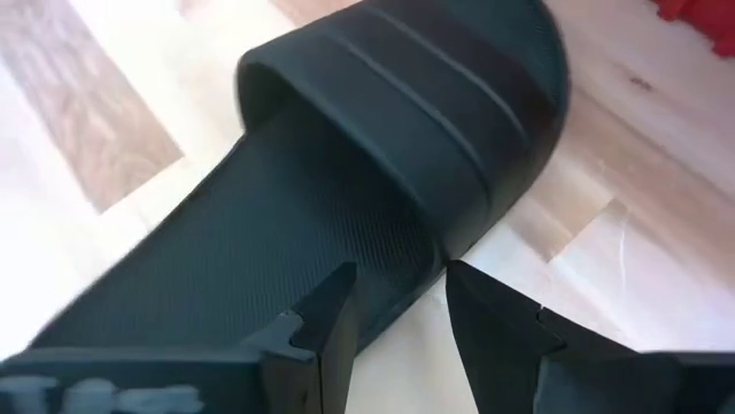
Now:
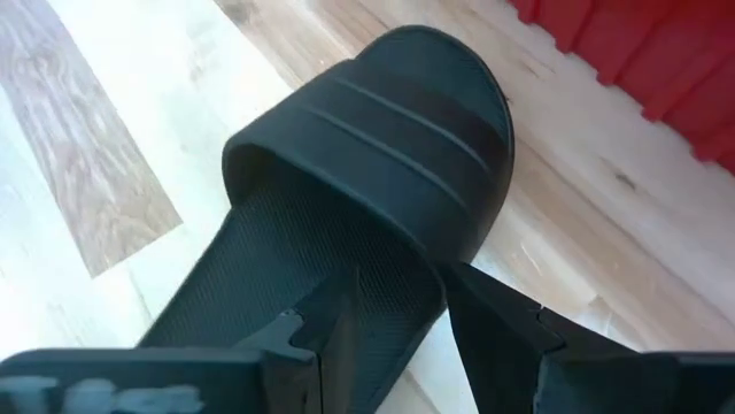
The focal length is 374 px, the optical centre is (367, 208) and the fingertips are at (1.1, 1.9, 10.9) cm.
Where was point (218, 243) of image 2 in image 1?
[221, 171]
